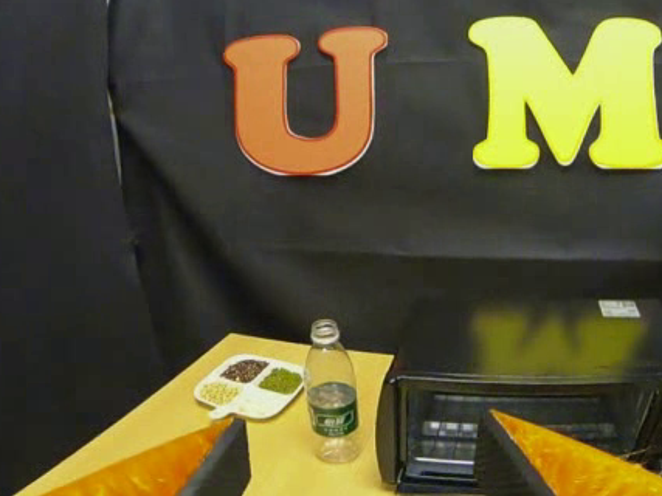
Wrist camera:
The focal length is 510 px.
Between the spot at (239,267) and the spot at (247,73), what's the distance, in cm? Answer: Measured in 3D, the distance from the spot at (239,267) to the spot at (247,73) is 40.8 cm.
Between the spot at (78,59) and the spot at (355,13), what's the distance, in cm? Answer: Measured in 3D, the distance from the spot at (78,59) to the spot at (355,13) is 50.8 cm.
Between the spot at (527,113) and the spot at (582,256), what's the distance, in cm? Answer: Measured in 3D, the distance from the spot at (527,113) to the spot at (582,256) is 28.5 cm.
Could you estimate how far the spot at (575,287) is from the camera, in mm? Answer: The distance from the camera to the spot at (575,287) is 756 mm.
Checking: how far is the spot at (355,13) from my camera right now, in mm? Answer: Along the camera's viewing axis, the spot at (355,13) is 763 mm out.
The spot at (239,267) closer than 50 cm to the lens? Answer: Nope.
